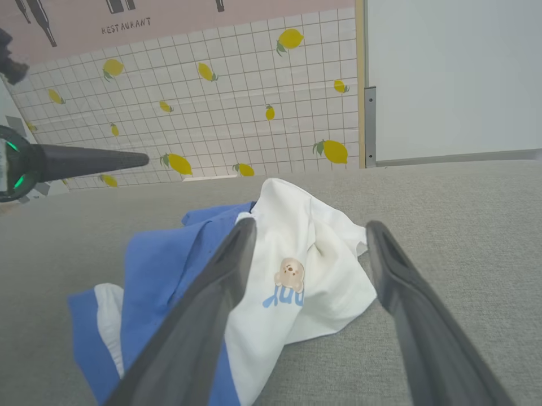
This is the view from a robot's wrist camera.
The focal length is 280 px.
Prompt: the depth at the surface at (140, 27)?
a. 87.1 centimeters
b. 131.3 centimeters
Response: a

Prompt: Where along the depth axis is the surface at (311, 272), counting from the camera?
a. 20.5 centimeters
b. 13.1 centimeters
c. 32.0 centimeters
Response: a

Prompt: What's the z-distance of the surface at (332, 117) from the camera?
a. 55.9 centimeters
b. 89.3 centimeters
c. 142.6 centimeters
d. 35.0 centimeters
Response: b

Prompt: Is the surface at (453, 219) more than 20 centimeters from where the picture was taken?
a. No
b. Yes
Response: b

